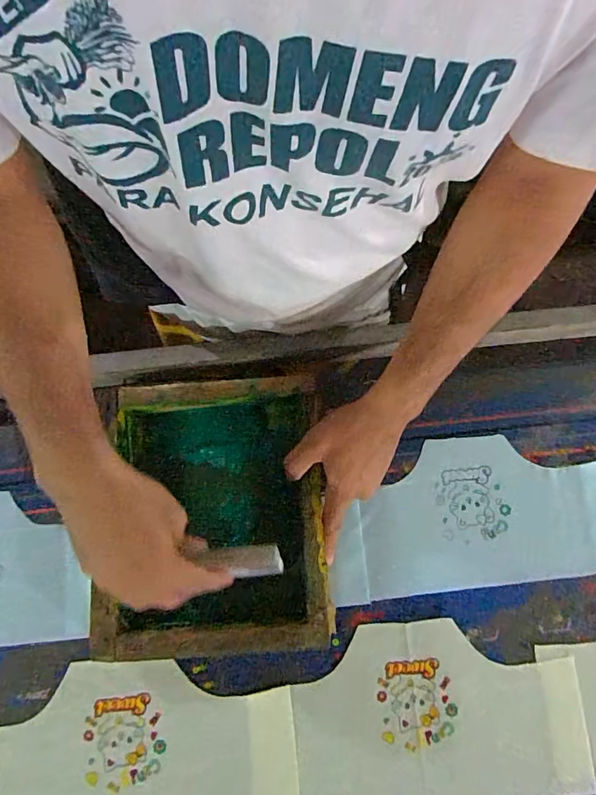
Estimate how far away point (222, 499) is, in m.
0.44
